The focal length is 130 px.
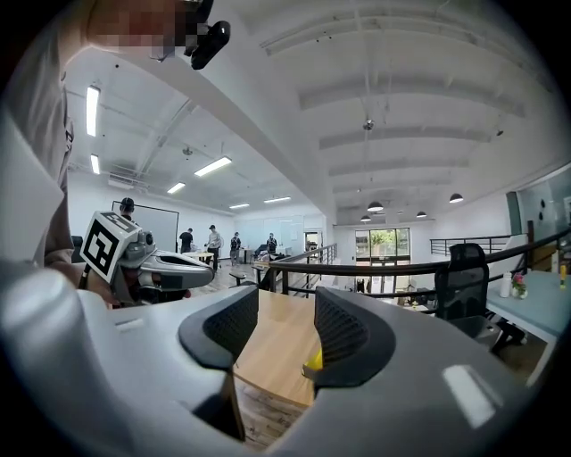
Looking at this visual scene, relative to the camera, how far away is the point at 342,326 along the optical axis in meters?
0.063

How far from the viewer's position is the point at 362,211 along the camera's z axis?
256.66 inches

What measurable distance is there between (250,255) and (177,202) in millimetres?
4381

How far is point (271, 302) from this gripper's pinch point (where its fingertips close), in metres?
1.045

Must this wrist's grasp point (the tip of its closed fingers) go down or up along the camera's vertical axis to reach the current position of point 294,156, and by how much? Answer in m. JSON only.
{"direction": "up", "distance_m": 1.026}

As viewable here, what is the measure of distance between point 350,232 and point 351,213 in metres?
1.002

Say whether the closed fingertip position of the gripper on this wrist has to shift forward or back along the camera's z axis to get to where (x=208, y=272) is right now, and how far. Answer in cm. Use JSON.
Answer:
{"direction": "forward", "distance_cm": 7.2}

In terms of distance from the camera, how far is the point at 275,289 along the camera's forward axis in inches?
51.79

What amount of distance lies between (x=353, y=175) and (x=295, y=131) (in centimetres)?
356.4

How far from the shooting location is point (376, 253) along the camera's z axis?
5963 millimetres

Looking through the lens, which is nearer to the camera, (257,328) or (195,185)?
(257,328)

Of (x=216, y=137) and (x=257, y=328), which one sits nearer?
(x=257, y=328)

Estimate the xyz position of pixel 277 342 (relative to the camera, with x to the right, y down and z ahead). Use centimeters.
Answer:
(-2.4, 55.3, 51.7)

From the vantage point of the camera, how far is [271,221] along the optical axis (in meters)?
6.576

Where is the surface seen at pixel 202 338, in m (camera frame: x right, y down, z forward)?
(-0.028, 0.041, 0.035)

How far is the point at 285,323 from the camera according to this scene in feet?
2.245

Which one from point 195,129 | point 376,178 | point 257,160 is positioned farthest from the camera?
point 376,178

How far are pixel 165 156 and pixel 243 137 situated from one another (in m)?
3.937

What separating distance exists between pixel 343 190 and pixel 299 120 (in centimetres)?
430.3

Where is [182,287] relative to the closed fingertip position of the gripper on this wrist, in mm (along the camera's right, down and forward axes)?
(-131, 34, 45)

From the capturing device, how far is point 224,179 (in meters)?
5.067

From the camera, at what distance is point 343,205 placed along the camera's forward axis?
675.9 cm

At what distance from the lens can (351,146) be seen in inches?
126.04

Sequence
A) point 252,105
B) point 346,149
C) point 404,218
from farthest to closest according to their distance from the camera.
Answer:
point 404,218
point 346,149
point 252,105

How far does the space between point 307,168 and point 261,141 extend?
4.473ft

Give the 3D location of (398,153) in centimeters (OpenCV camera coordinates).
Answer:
(352.0, -215.7, 309.7)
